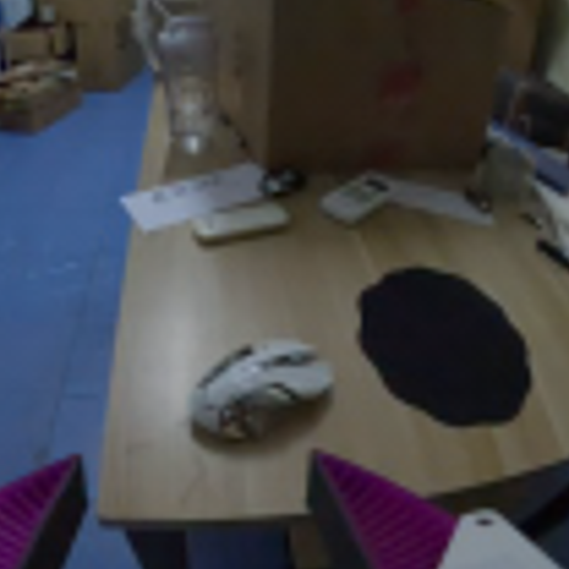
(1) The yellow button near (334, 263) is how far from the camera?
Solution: I can't spot any yellow button.
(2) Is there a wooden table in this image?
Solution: yes
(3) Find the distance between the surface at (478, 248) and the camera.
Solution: The camera is 625 mm from the surface at (478, 248).
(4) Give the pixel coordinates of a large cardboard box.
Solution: (352, 51)
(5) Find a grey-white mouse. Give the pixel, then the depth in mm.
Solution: (259, 385), 370 mm
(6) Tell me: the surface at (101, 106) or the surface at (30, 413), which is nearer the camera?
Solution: The nearer one is the surface at (30, 413).
